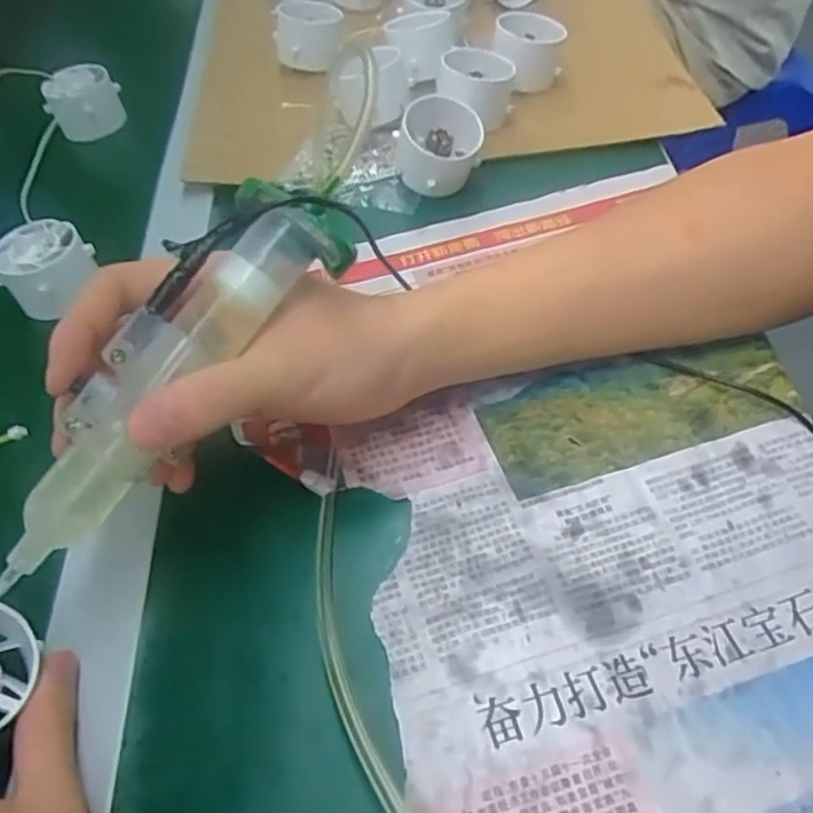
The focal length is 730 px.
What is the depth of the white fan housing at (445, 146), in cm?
45.5
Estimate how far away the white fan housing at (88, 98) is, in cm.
56.7
